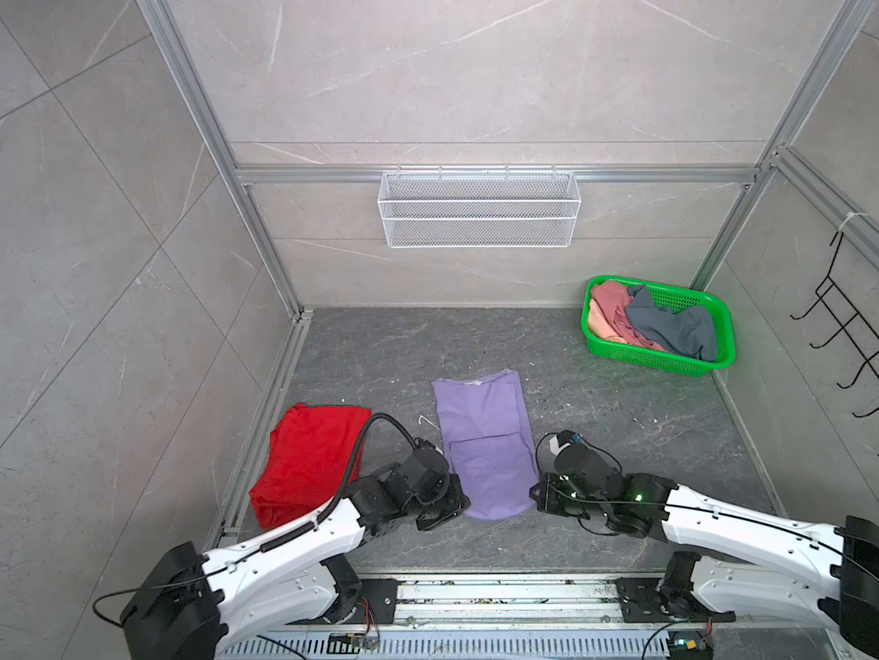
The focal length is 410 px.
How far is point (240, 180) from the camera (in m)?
0.924
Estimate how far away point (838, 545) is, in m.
0.440
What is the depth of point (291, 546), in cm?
48.6
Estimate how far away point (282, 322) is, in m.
1.217
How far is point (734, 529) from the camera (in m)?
0.496
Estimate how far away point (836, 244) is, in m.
0.747
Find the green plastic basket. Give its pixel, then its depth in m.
(649, 326), 1.058 m
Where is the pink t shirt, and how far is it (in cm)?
(608, 317), 106.0 cm
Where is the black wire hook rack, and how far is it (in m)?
(851, 319), 0.734 m
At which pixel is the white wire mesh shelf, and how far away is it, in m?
(413, 215), 0.895 m
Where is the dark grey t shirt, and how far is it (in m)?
(689, 331), 1.084 m
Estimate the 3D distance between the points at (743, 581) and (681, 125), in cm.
84.5
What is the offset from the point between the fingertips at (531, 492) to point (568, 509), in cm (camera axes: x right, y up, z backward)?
4.6, 1.2, 11.3
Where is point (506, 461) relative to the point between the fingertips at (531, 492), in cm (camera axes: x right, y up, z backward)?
-3.8, 2.3, -12.5
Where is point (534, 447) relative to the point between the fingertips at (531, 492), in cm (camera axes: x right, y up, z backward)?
2.4, 5.2, -13.3
